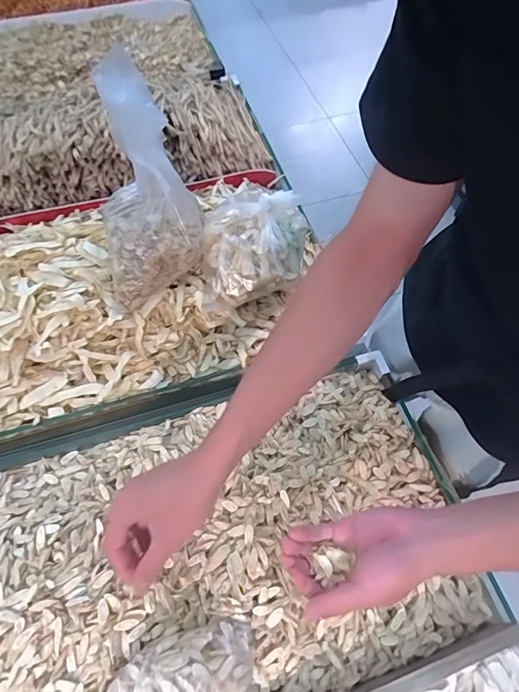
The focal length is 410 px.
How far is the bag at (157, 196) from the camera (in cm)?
52.9
